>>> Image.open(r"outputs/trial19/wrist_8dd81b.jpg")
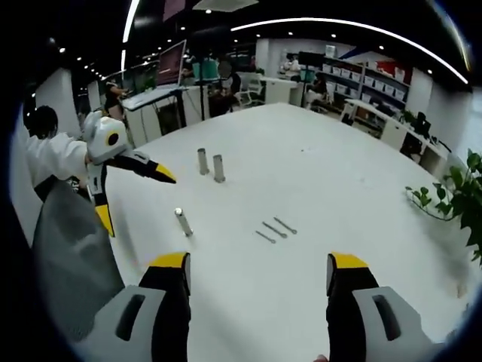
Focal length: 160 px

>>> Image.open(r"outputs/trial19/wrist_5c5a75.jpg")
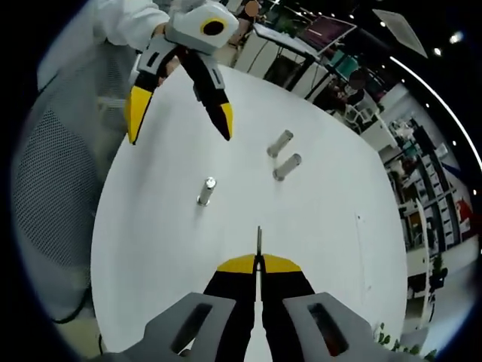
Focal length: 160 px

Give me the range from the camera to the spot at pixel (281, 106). Looks like 44.7 cm.
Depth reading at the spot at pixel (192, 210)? Approximately 21.5 cm.
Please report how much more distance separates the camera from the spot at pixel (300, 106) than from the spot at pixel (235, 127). Just about 18.8 cm.
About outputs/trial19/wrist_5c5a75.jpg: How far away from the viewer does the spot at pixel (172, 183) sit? I'd estimate 21.8 cm.
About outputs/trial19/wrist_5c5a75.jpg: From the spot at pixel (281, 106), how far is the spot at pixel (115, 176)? They're about 46.6 cm apart.
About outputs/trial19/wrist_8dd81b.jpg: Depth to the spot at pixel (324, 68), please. Its depth is about 383.5 cm.
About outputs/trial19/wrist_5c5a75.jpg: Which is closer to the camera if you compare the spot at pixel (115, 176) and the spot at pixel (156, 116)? It's the spot at pixel (115, 176).
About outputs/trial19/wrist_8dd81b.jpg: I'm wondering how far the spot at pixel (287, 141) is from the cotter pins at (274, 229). roughly 37.0 cm
